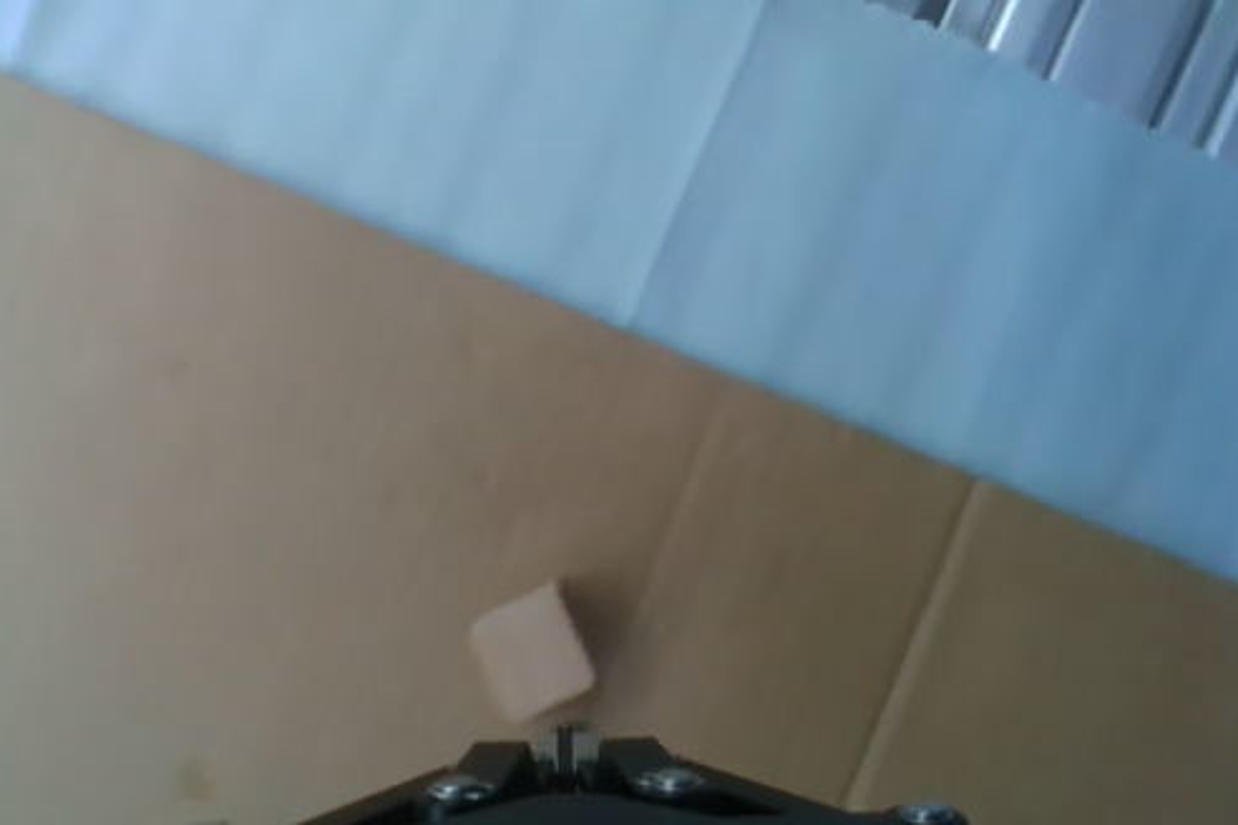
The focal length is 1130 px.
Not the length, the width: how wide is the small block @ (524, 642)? 1.2 inches.
